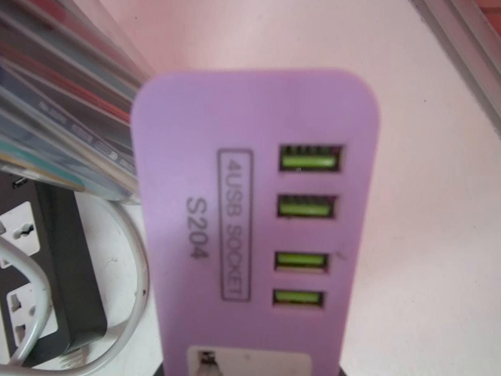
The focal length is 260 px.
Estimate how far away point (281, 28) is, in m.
0.179
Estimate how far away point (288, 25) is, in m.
0.179
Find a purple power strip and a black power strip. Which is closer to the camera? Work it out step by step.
Purple power strip: at (253, 350), depth ≈ 6.5 cm
Black power strip: at (30, 212), depth ≈ 17.3 cm
Depths: 6.5 < 17.3
Closer to the camera: purple power strip
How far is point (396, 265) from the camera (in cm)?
15.1
